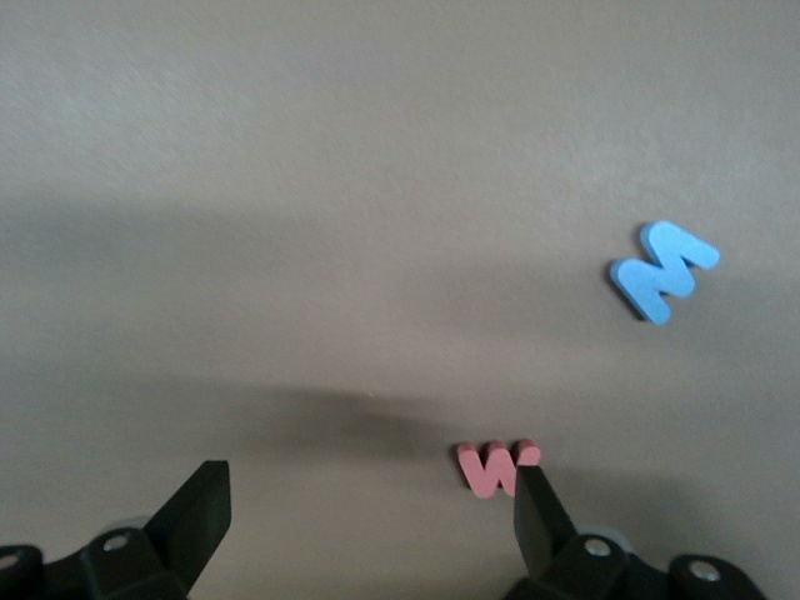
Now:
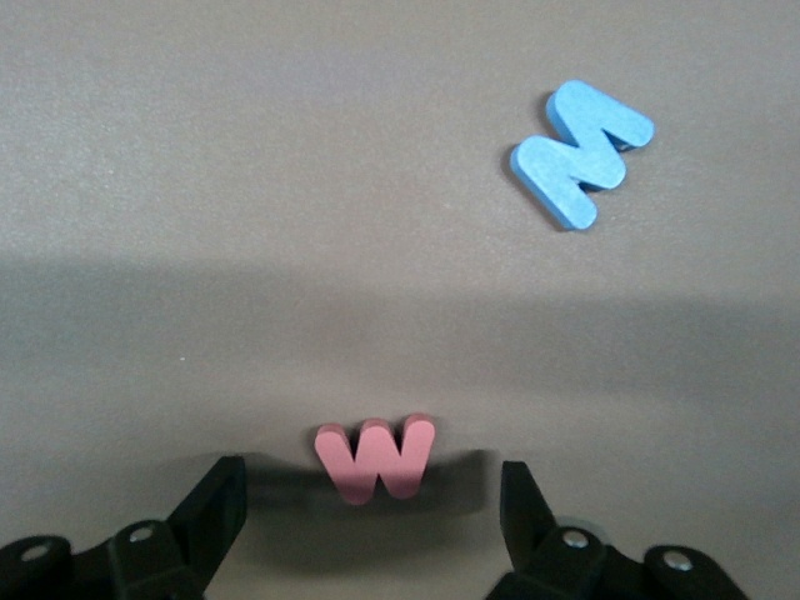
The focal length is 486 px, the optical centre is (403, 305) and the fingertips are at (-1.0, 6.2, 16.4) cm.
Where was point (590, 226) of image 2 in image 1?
[664, 323]
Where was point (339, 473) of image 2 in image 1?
[473, 476]
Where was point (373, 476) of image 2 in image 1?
[495, 481]
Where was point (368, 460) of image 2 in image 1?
[493, 470]
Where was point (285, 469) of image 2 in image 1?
[433, 470]
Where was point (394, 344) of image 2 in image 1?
[514, 392]
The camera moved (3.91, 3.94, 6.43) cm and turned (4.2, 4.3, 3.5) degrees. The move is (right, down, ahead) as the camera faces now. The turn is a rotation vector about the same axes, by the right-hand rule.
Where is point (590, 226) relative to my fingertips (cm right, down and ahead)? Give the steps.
Match in image 1: (664, 323)
Lens distortion: small
With the camera's turn undone = (664, 323) rotated by (-4.2, -4.3, -3.5) degrees = (621, 343)
Shift in y = 343 - 226 = 117 px
Pixels from centre = 343 - 305 = 38 px
Depth = (focal length * move down - pixels from centre * move ahead) / shift = (486 * 3.94 - 38 * 6.43) / 117 = (1914.84 - 244.34) / 117 = 1670.5 / 117 = 14.3 cm
Right of the camera = (x - centre x) * depth / focal length = (590 - 403) * 14.3 / 486 = 5.5 cm
Down from the camera = (y - centre y) * depth / focal length = (226 - 305) * 14.3 / 486 = -2.3 cm
From the fingertips = (right, down, depth) - fingertips = (5.5, -2.3, 14.3) - (-1.0, 6.2, 16.4) = (6.5, -8.5, -2.1) cm
Between the fingers? no
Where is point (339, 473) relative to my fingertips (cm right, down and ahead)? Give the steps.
Match in image 1: (473, 476)
Lens distortion: small
With the camera's turn undone = (473, 476) rotated by (-4.2, -4.3, -3.5) degrees = (449, 512)
Shift in x = 449 - 339 = 110 px
Pixels from centre = 449 - 403 = 46 px
Depth = (focal length * move right - pixels from centre * move ahead) / shift = (486 * 3.91 - 46 * 6.43) / 110 = (1900.26 - 295.78) / 110 = 1604.48 / 110 = 14.6 cm
Right of the camera = (x - centre x) * depth / focal length = (339 - 403) * 14.6 / 486 = -1.9 cm
Down from the camera = (y - centre y) * depth / focal length = (473 - 305) * 14.6 / 486 = 5.0 cm
From the fingertips = (right, down, depth) - fingertips = (-1.9, 5.0, 14.6) - (-1.0, 6.2, 16.4) = (-0.9, -1.2, -1.8) cm
Between the fingers? maybe
